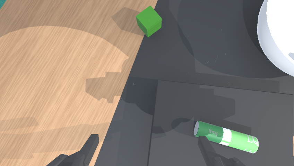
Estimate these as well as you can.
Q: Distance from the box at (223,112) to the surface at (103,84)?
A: My estimate is 6.6 inches.
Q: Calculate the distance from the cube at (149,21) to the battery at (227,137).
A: It comes to 6.8 inches.
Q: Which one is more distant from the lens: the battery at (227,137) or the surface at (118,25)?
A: The surface at (118,25) is the farther one.
